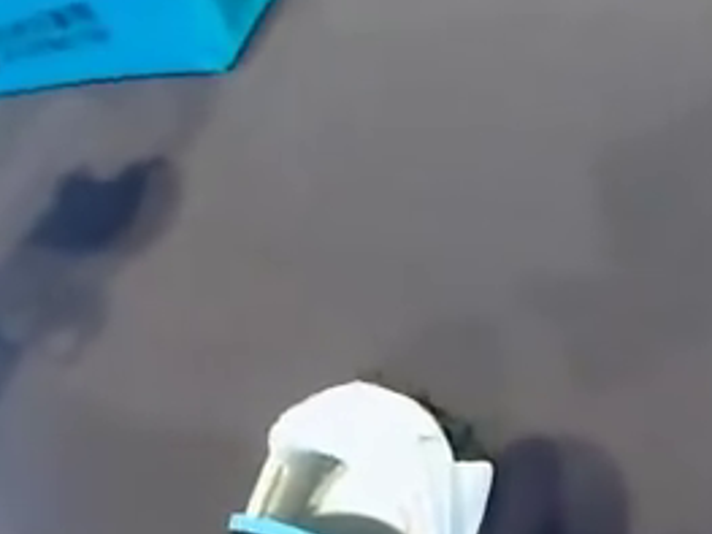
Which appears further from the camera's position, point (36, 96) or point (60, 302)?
point (36, 96)

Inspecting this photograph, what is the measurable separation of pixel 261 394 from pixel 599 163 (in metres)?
0.23

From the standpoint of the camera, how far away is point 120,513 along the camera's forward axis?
0.29 m

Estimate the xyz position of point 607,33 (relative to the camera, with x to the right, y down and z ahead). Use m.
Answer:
(0.156, -0.166, 0.336)

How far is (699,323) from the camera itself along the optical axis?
0.26 metres

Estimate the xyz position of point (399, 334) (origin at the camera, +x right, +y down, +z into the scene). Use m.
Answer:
(0.022, 0.035, 0.290)

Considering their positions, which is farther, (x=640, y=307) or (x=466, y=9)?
(x=466, y=9)

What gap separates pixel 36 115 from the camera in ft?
1.43

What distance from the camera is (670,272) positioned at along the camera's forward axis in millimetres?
270

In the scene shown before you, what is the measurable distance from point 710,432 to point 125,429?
32.3 cm

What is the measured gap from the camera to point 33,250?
37.7 cm

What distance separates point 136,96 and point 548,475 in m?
0.38

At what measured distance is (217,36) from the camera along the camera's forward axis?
36.2 centimetres

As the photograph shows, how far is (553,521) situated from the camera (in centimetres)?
23.9

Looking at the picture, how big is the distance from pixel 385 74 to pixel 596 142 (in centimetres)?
13.7

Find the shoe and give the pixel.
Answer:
[339, 529]

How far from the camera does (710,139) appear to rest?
29.4 cm

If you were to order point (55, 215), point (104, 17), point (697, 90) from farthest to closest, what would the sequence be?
1. point (55, 215)
2. point (104, 17)
3. point (697, 90)
